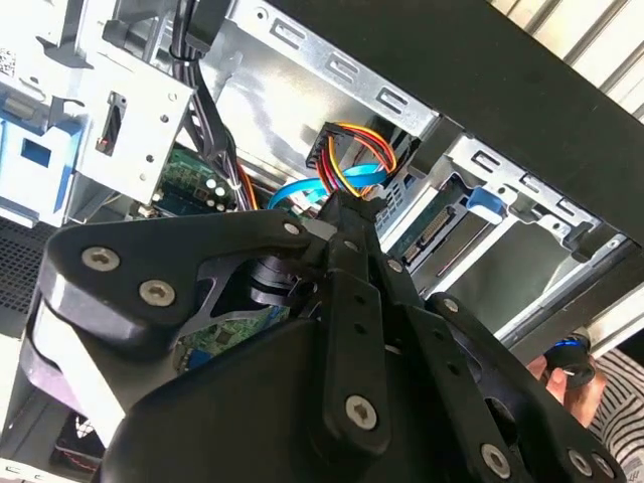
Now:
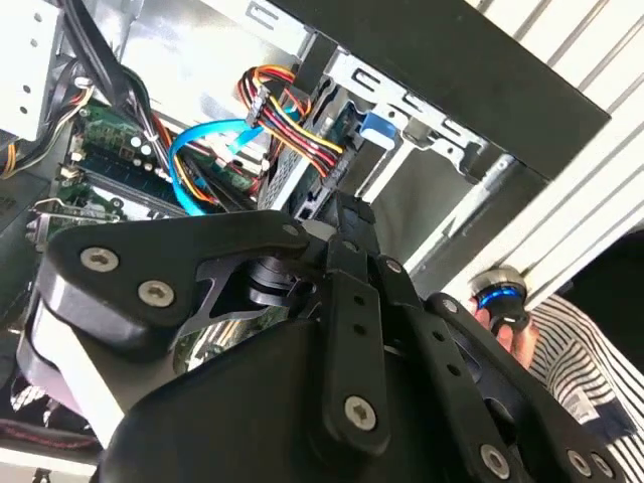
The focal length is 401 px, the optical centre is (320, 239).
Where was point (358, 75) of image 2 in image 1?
[478, 157]
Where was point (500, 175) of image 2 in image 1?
[610, 253]
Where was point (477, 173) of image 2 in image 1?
[585, 251]
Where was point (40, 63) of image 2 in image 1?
[166, 136]
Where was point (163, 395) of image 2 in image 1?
on the gripper
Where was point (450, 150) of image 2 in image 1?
[556, 225]
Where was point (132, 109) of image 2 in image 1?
[221, 160]
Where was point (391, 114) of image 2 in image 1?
[501, 190]
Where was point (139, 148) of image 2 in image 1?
[213, 189]
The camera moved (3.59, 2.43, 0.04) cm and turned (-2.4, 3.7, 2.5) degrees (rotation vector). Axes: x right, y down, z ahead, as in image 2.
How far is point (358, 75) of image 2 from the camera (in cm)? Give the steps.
In image 1: (478, 157)
Lens distortion: small
Corrected for the turn = (478, 157) rotated by (2.4, -3.7, -2.5) degrees = (446, 135)
Shift in x = 446 - 358 = 88 px
Pixels from centre = 446 - 320 = 126 px
Depth = (focal length × move right - pixels from centre × move ahead) / shift = (401 × 3.59 - 126 × 0.04) / 88 = (1439.59 - 5.04) / 88 = 1434.55 / 88 = 16.3 cm
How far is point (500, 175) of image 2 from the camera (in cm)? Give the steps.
In image 1: (610, 253)
Lens distortion: small
Corrected for the turn = (610, 253) rotated by (2.4, -3.7, -2.5) degrees = (572, 224)
Shift in x = 572 - 500 = 72 px
Pixels from centre = 572 - 320 = 252 px
Depth = (focal length × move right - pixels from centre × move ahead) / shift = (401 × 3.59 - 252 × 0.04) / 72 = (1439.59 - 10.08) / 72 = 1429.51 / 72 = 19.9 cm
